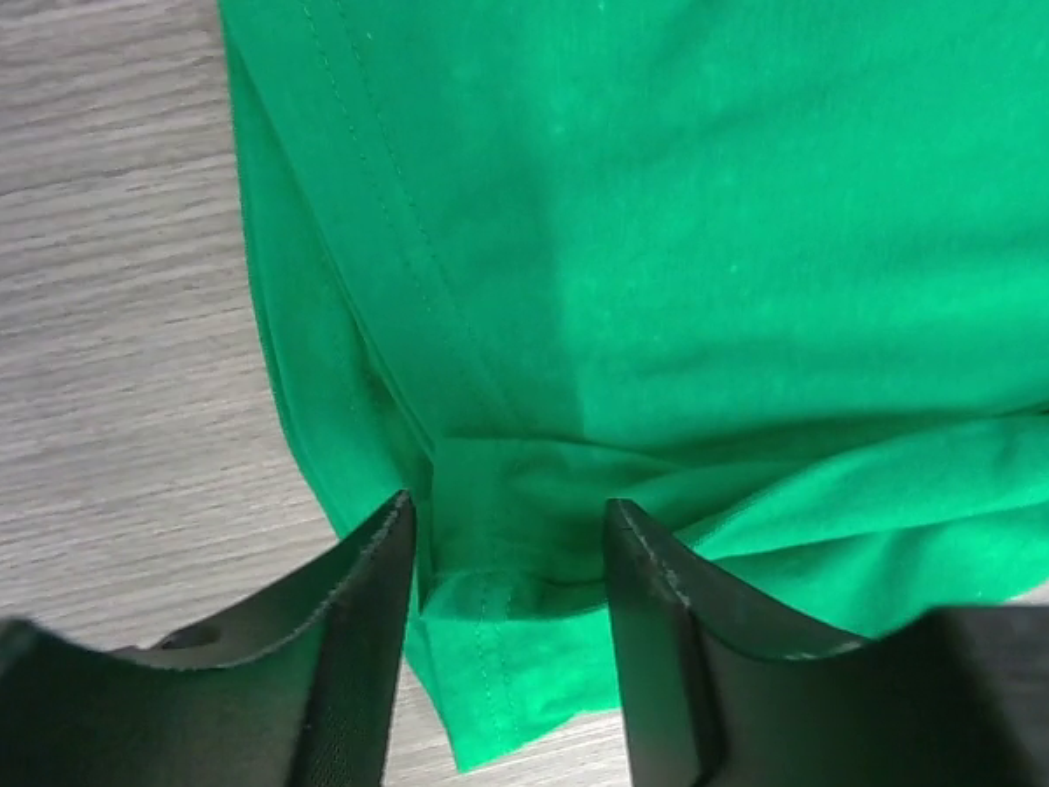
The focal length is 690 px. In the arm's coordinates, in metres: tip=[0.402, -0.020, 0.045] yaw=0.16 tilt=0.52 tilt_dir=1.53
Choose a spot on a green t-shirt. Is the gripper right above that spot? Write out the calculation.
Green t-shirt: at (735, 263)
Where the gripper would land: (507, 479)
Offset right in the picture ≈ 0.054 m
Offset up in the picture ≈ 0.049 m
Picture right, in the arm's axes = (cos(yaw), sin(yaw)) = (cos(0.16), sin(0.16)) = (0.987, 0.159)
Picture up, in the arm's axes = (-sin(yaw), cos(yaw)) = (-0.159, 0.987)
Move = offset right × picture right + offset up × picture up = 0.054 × (0.987, 0.159) + 0.049 × (-0.159, 0.987) = (0.046, 0.057) m
Goal = tip + move = (0.402, -0.020) + (0.046, 0.057) = (0.448, 0.037) m
Length of the move = √(0.046² + 0.057²) = 0.073 m
Lined up (within 0.02 m)? 0.073 ≥ 0.02, so no
